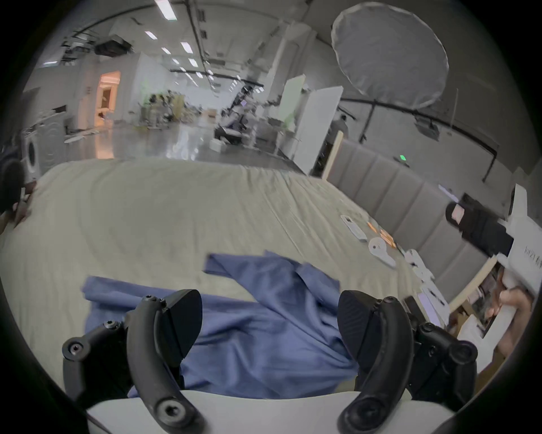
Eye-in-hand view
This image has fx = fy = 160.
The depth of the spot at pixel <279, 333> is 9 in.
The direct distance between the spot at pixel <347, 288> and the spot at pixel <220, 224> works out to 15 in.
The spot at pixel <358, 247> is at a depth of 20 in.
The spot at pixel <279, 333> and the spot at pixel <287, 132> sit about 171 in from each other.
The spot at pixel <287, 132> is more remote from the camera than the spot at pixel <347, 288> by 137 in.
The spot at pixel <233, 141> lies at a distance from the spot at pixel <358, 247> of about 149 in.
